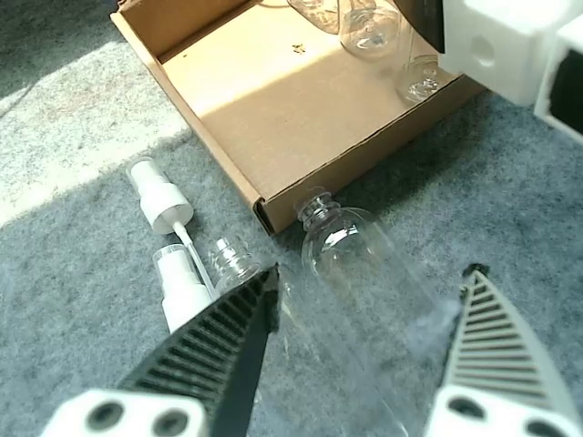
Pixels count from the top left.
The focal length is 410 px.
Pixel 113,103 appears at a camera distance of 0.26 meters.
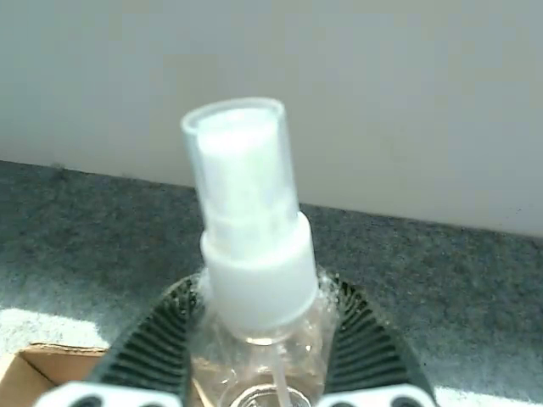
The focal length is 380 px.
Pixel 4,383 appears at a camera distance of 0.16 meters.
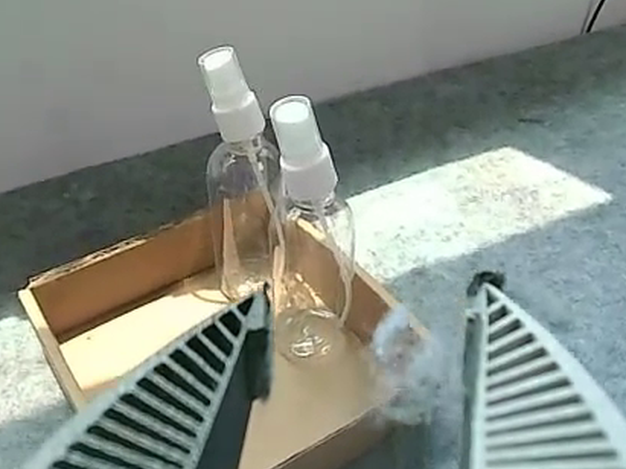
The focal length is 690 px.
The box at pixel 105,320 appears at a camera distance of 0.38 meters.
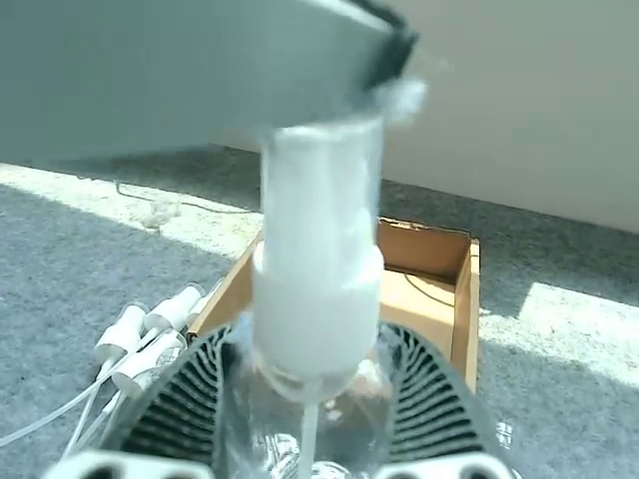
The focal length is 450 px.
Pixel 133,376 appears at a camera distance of 0.25 meters.
